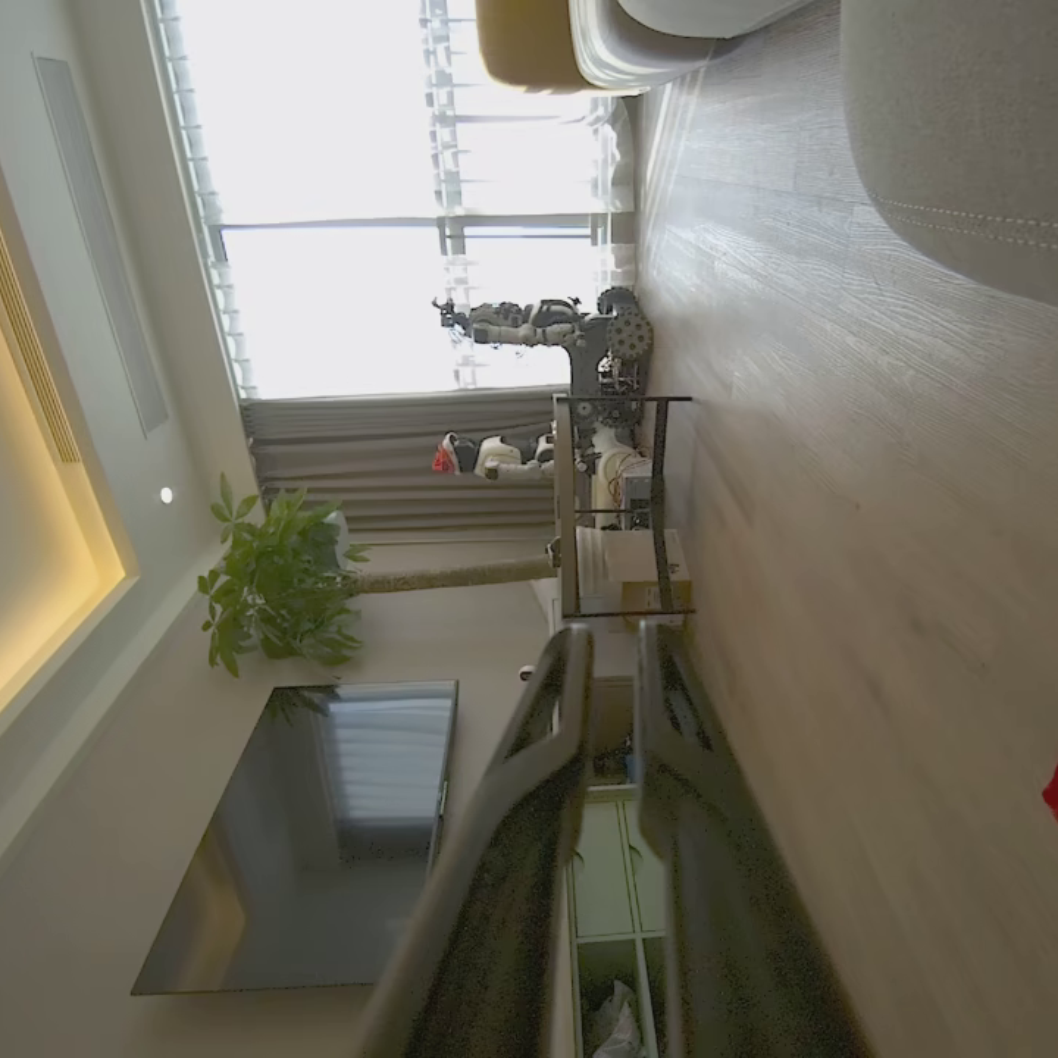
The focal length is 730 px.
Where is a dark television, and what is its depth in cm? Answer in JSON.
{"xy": [304, 876], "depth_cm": 238.5}
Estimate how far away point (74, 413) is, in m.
3.198
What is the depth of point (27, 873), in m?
2.586
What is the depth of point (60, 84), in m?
3.183
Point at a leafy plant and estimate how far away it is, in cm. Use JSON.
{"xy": [278, 585], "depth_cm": 373.8}
